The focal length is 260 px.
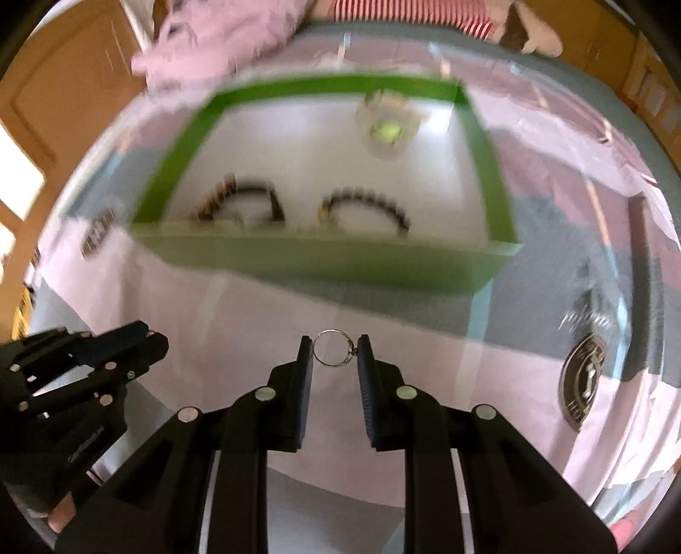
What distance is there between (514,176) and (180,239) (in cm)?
31.4

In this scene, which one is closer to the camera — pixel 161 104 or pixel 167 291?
pixel 167 291

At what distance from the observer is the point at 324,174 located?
240mm

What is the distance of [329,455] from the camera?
14.9 centimetres

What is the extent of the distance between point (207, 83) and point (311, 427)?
0.627 meters

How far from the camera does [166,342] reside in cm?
13.8

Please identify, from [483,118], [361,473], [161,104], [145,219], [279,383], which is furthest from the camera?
[161,104]

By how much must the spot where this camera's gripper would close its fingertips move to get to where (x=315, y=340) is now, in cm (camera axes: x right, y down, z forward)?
(-1.6, 0.8, 5.2)

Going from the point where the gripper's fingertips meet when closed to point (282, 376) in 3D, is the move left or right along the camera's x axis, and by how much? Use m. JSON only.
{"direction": "left", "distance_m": 0.021}

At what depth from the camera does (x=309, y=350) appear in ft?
0.341

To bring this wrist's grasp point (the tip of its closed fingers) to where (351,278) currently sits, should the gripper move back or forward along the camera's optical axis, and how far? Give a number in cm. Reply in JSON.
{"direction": "forward", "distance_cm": 5.2}

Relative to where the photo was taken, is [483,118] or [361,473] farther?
[483,118]

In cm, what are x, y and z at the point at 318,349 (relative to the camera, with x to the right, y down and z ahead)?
(-1.3, 5.0, 17.9)

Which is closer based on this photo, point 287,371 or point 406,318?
point 287,371

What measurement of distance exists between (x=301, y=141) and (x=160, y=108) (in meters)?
0.438

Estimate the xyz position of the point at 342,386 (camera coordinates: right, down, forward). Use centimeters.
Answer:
(0.4, 7.4, 16.7)

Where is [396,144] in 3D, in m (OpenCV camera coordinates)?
(0.059, -0.130, 0.228)

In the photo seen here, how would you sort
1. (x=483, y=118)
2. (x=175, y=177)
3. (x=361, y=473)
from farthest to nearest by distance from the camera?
(x=483, y=118) > (x=175, y=177) > (x=361, y=473)

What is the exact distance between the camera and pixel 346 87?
22.3cm

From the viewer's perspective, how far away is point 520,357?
0.157 metres

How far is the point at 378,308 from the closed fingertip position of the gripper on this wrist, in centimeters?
6.5

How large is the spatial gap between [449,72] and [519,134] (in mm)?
193

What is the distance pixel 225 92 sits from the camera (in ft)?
0.754

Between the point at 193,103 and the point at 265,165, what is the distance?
0.308m

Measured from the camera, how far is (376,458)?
0.145m

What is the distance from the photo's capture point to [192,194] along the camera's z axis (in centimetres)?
23.6

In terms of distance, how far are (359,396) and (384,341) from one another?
0.138 feet
